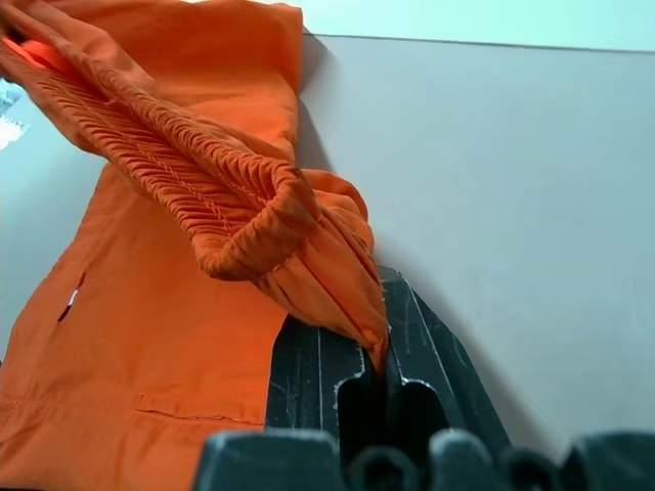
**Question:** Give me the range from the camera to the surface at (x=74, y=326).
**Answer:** 0.206 m

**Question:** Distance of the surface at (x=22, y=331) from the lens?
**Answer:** 0.232 m

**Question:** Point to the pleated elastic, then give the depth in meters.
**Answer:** (x=257, y=219), 0.063 m

